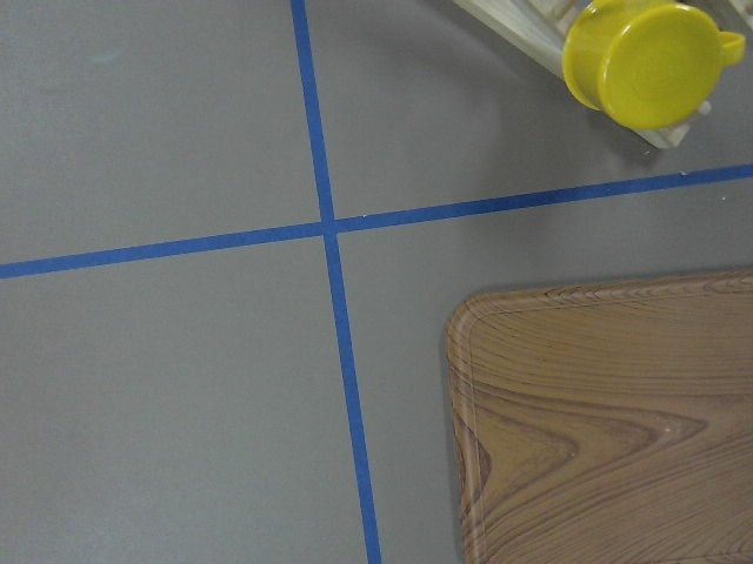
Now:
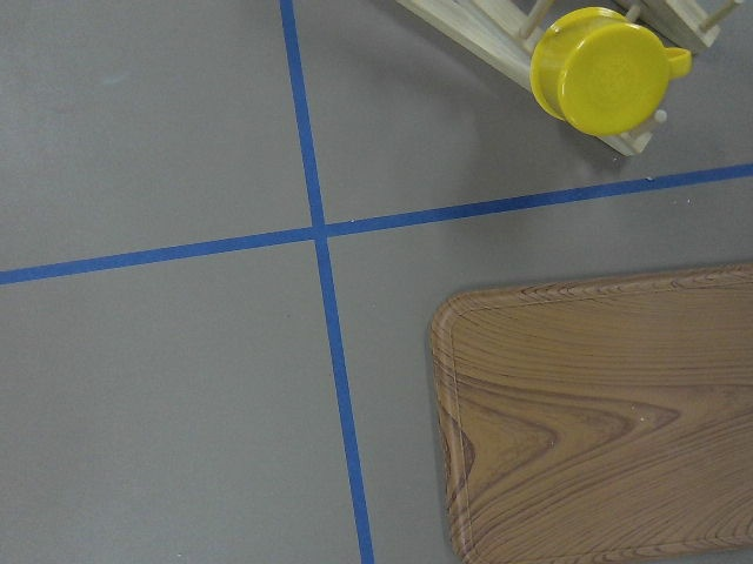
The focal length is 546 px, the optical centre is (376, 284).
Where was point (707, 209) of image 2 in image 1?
[744, 208]
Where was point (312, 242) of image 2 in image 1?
[321, 238]
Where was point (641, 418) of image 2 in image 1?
[667, 429]
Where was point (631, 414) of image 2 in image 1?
[655, 424]
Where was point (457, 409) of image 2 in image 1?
[473, 418]
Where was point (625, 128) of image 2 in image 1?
[669, 122]
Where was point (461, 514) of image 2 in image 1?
[476, 526]
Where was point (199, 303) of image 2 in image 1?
[199, 303]
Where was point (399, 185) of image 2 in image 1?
[415, 177]
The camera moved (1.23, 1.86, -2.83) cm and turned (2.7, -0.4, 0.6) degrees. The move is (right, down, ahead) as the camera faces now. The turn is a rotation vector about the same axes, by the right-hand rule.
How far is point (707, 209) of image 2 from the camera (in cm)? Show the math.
Match in image 1: (744, 208)
Lens distortion: small
Without the rotation = (744, 208) rotated by (-2.7, 0.4, -0.6) degrees = (747, 230)
Disparity in x = 747 − 707 = 40 px
Pixels from centre = 747 − 376 = 371 px
Depth = (focal length × move right − pixels from centre × move ahead) / disparity = (546 × 1.23 − 371 × (-2.83)) / 40 = (671.58 − (-1049.93)) / 40 = 1721.51 / 40 = 43.0 cm
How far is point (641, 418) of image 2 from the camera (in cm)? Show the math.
Match in image 1: (667, 429)
Lens distortion: small
Without the rotation = (667, 429) rotated by (-2.7, 0.4, -0.6) degrees = (678, 454)
Disparity in x = 678 − 641 = 37 px
Pixels from centre = 678 − 376 = 302 px
Depth = (focal length × move right − pixels from centre × move ahead) / disparity = (546 × 1.23 − 302 × (-2.83)) / 37 = (671.58 − (-854.66)) / 37 = 1526.24 / 37 = 41.2 cm
